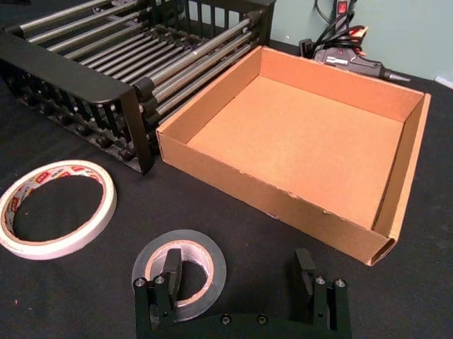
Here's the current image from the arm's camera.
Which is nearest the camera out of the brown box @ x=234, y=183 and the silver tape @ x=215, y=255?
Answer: the silver tape
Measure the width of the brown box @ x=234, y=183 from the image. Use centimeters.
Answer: 20.4 centimeters
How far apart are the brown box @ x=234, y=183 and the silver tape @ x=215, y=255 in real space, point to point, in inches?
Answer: 2.4 inches
